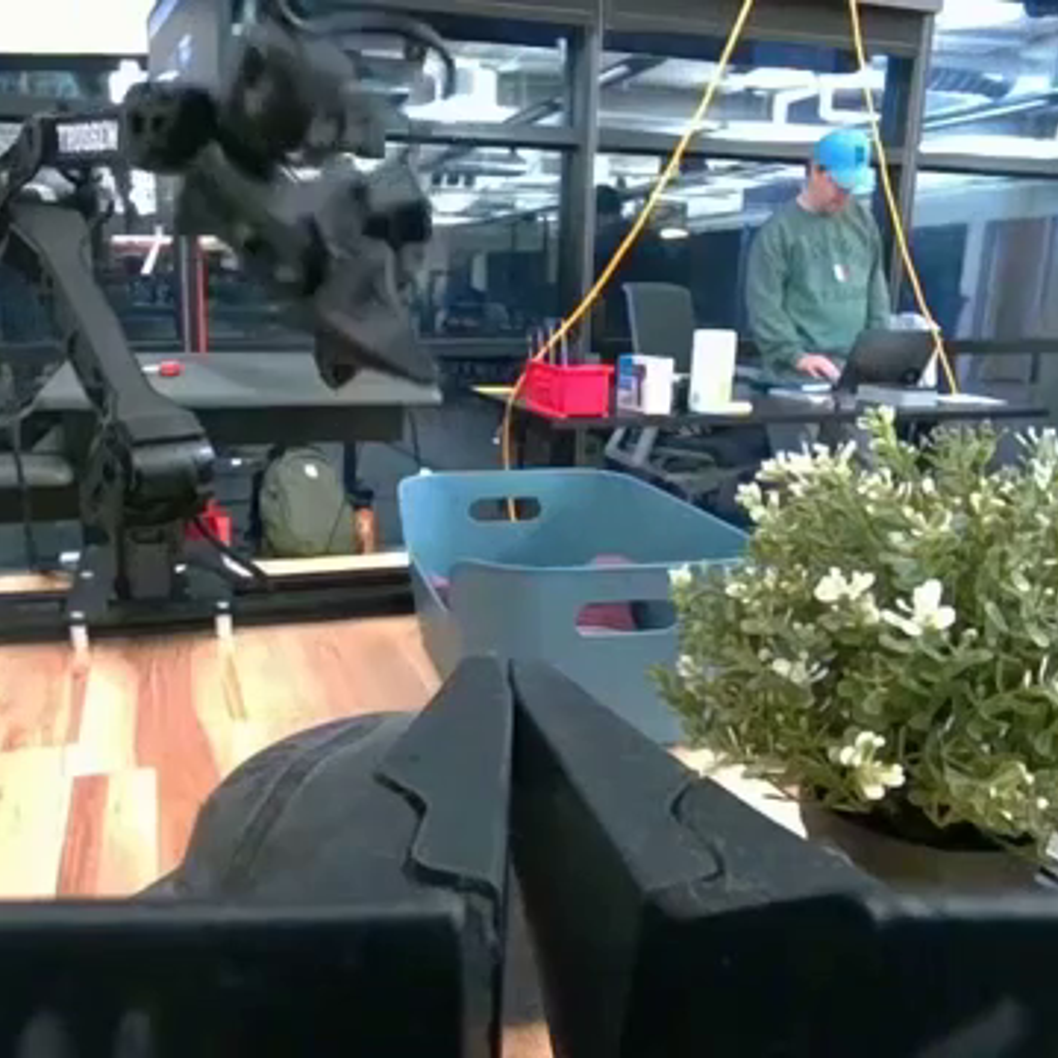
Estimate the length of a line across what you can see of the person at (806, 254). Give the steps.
Physical size ~ 42.9 cm
Edge pixels: (750, 254), (883, 254)
Apparent size = 883 - 750 = 133 px
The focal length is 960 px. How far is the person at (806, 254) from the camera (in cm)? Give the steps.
Distance = focal length * physical size / apparent size = 960 * 42.9 / 133 = 309.7 cm
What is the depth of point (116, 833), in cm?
47.7
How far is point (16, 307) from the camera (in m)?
3.248
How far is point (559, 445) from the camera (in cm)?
241.3
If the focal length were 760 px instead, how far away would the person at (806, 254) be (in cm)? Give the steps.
Distance = focal length * physical size / apparent size = 760 * 42.9 / 133 = 245.1 cm
